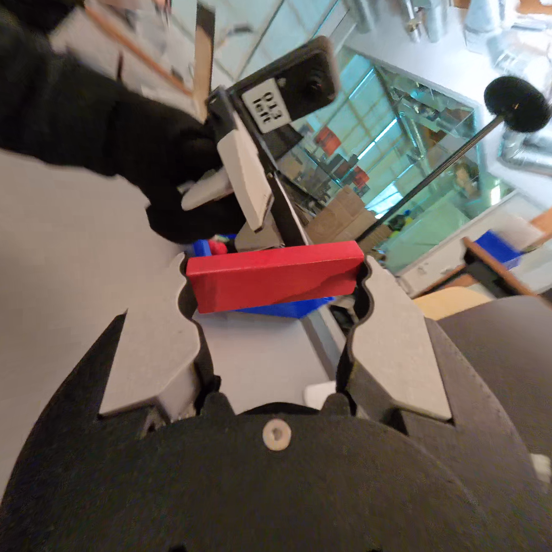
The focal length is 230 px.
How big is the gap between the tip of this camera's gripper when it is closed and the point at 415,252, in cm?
481.5

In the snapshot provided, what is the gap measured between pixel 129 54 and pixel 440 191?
4.926m

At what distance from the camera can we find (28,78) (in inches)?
6.48

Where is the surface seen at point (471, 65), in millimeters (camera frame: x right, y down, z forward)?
(2193, -2357, 2599)

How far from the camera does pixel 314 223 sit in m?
3.815

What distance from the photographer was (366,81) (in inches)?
174.24

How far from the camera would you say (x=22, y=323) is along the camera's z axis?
8.96 inches

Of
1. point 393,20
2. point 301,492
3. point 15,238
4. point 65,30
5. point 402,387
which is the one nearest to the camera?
point 301,492

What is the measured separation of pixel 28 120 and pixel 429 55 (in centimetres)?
442.8

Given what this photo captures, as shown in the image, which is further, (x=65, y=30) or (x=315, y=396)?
(x=65, y=30)

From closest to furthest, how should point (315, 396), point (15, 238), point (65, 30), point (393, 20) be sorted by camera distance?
1. point (15, 238)
2. point (315, 396)
3. point (65, 30)
4. point (393, 20)

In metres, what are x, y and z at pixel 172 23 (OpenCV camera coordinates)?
(-1.557, -3.812, 3.499)

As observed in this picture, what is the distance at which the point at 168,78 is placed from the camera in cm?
130.4

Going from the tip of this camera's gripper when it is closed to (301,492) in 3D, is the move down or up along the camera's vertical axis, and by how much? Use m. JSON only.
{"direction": "down", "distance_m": 0.054}

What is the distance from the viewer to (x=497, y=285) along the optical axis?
133.6 cm

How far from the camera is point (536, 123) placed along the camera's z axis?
1335mm

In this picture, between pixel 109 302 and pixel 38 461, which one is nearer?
pixel 38 461

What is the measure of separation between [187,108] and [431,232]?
4.499 meters

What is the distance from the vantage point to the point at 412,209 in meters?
4.526

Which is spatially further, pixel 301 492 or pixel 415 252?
pixel 415 252

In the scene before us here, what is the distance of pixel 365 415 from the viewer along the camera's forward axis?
7.0cm

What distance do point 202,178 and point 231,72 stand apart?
5361 mm

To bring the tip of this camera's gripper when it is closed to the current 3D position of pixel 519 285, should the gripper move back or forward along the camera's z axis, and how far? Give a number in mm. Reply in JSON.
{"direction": "forward", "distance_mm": 1038}

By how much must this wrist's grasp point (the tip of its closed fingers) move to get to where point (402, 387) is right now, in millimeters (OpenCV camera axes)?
(34, 45, -90)

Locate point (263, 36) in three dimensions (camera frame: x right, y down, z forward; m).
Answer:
(-0.211, -4.039, 3.899)

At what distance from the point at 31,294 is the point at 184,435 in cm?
31.3

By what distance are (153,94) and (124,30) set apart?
68.0 cm
